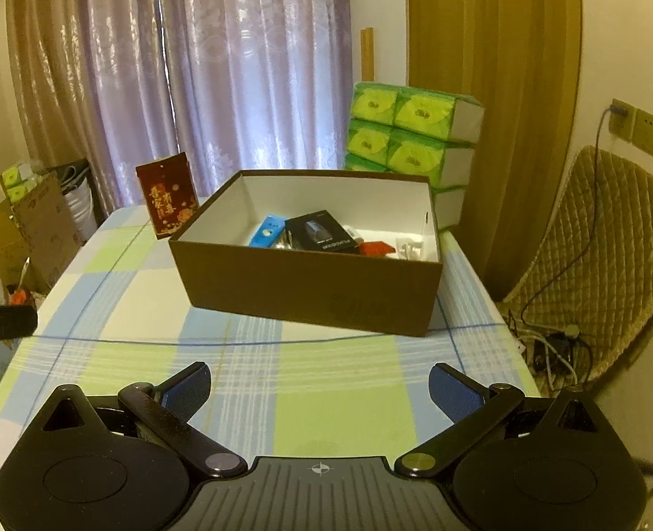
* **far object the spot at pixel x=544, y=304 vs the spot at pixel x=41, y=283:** the spot at pixel x=41, y=283
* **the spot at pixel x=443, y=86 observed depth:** 64 cm
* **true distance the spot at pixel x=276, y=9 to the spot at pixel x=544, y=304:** 152 cm
